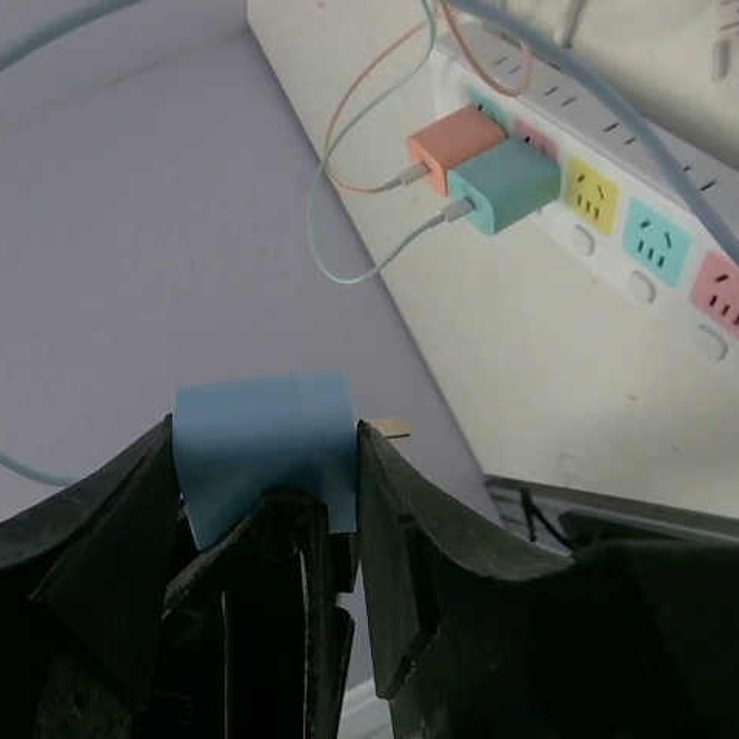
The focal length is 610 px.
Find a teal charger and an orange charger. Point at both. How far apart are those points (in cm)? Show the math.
Teal charger: pixel (507, 187), depth ≈ 31.0 cm
Orange charger: pixel (458, 148), depth ≈ 33.8 cm
Gap in the image plane ≈ 3.5 cm
Depth gap = 33.8 - 31.0 = 2.8 cm
Total distance = √(gap in the image plane² + depth gap²) = √(3.5² + 2.8²) = 4.5 cm
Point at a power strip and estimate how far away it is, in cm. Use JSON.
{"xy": [648, 231], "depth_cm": 27.3}
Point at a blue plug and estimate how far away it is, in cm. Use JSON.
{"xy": [260, 438], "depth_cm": 13.6}
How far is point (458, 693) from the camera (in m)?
0.064
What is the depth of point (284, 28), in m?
0.718
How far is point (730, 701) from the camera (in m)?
0.029
